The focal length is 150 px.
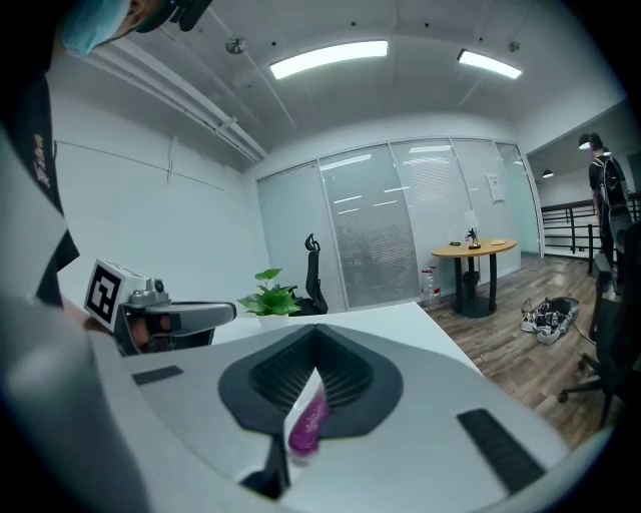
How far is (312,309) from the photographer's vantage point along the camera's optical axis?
1463mm

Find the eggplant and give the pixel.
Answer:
(307, 422)

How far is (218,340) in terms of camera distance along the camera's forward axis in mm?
463

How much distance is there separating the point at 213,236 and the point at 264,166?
57.29 inches

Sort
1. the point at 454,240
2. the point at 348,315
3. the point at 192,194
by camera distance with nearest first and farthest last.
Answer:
1. the point at 348,315
2. the point at 192,194
3. the point at 454,240

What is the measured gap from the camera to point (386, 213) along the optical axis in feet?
6.245

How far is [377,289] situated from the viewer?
1.993 m

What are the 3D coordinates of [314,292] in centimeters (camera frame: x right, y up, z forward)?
(-4.1, -38.7, 145.9)

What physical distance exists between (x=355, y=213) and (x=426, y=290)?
54.91 inches

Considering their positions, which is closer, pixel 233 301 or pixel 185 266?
pixel 185 266

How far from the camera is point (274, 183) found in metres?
2.268

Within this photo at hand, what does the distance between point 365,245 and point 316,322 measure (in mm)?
1641

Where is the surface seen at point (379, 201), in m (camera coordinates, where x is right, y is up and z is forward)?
(0.813, 0.692, 1.916)

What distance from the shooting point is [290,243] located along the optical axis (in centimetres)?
226.1

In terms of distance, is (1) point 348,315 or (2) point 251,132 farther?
(2) point 251,132

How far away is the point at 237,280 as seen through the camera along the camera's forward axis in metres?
1.815

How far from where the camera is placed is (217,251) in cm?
162.3

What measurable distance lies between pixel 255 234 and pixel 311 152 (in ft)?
5.154
